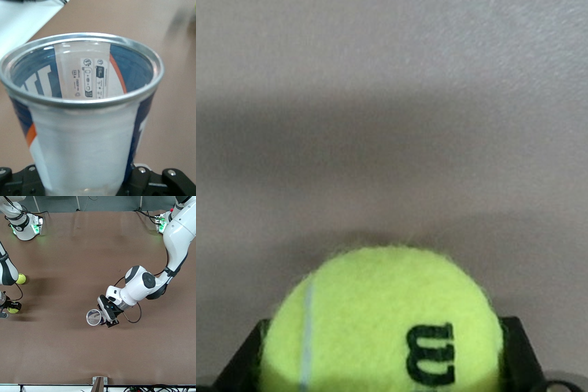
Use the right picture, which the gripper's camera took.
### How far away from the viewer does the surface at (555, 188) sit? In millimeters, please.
roughly 172 mm

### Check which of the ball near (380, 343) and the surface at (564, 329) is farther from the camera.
the surface at (564, 329)

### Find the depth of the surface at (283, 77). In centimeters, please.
roughly 16.9 cm

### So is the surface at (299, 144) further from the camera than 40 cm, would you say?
no

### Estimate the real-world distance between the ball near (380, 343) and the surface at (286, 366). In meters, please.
roughly 0.022 m

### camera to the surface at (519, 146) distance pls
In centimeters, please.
roughly 16.9 cm

